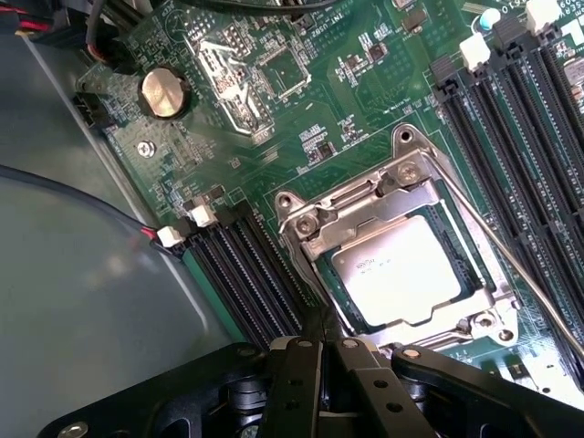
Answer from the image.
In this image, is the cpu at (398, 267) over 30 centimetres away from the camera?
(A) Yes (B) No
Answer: B
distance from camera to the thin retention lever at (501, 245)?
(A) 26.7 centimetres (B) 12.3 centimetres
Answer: B
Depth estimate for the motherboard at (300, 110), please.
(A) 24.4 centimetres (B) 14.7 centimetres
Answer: B
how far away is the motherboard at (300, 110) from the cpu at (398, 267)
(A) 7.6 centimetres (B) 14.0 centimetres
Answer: A
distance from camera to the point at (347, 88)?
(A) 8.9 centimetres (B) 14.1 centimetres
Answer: B
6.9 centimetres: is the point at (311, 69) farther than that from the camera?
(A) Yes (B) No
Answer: A
